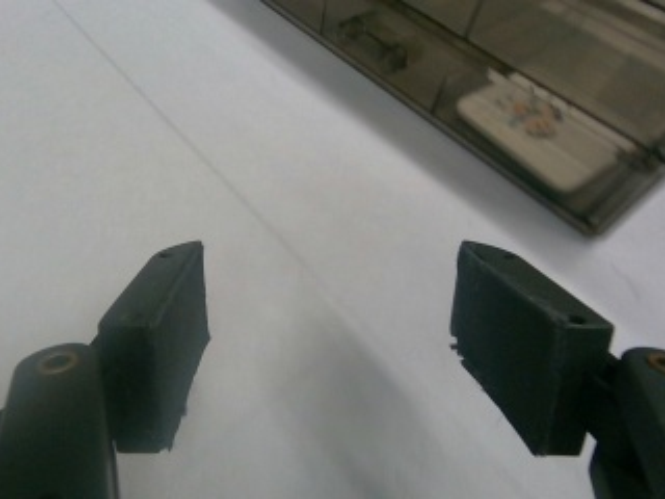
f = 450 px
What's the z-distance of point (479,294) from the camera? No need to be exact.
I'd estimate 9cm.
Say whether the box at (516,71) sits closer to the lens than point (391,406) does.
No.
What's the distance from my viewpoint to point (310,364)? No need to be exact.
13cm.
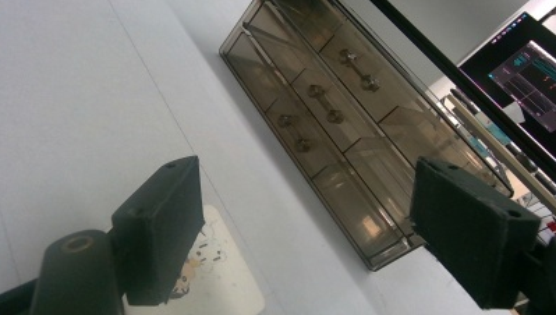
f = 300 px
What's the z-distance of the card at (215,269) from the camera? No need to be exact.
I'd estimate 13cm.
Say whether point (34,247) sits closer to the lens than point (336,218) does.
Yes.
What's the distance from my viewpoint to point (84,193)? No need to be exact.
12cm.
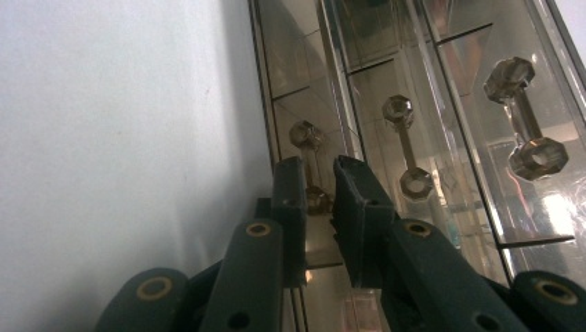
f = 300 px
What's the z-distance of point (231,71) from the camera? No need to be exact.
I'd estimate 11cm.
Say whether point (69,231) sits closer to the lens than point (427,197) does.
Yes.
What's the distance from my viewpoint to point (402,83)? No need to be exact.
11cm.
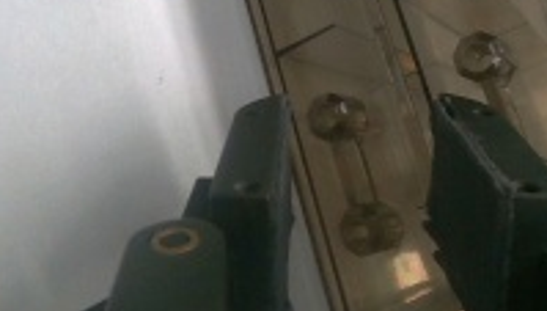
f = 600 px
What's the z-distance of point (251,216) from the camera? No need to be exact.
I'd estimate 7cm.
What's the distance from my viewpoint to point (61,199)? No need to be exact.
9cm.
